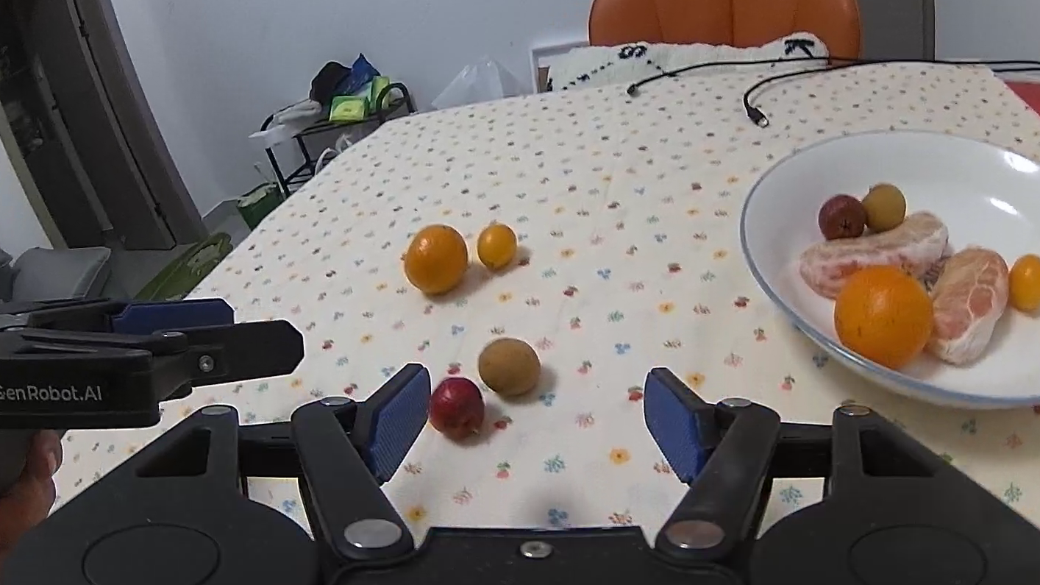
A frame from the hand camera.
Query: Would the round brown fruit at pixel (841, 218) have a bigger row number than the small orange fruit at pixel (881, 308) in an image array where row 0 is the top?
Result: No.
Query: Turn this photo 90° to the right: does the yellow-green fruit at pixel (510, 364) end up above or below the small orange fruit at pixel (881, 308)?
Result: Above.
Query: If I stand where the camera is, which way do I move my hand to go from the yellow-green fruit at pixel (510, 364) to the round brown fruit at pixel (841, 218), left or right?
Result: Right.
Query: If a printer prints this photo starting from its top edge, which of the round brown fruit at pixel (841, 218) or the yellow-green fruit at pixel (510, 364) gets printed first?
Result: The round brown fruit.
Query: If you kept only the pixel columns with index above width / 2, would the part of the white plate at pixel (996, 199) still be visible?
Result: Yes.
